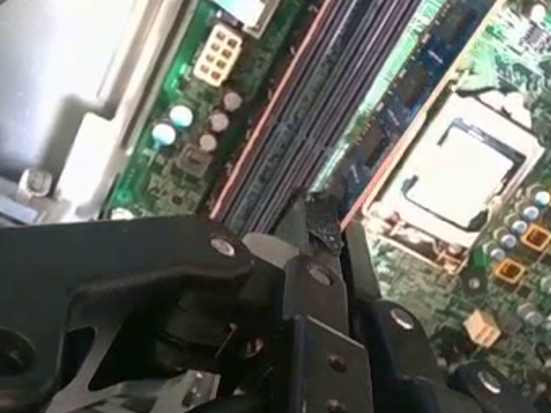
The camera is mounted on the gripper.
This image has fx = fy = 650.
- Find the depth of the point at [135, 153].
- 256 millimetres.
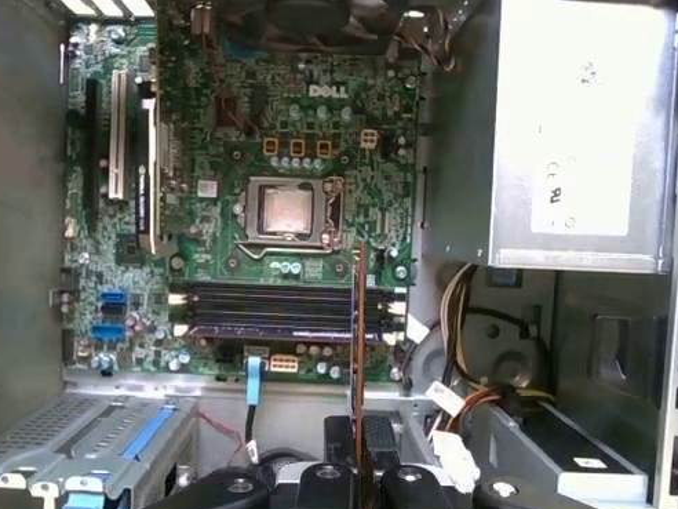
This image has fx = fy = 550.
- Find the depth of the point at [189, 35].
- 368 millimetres.
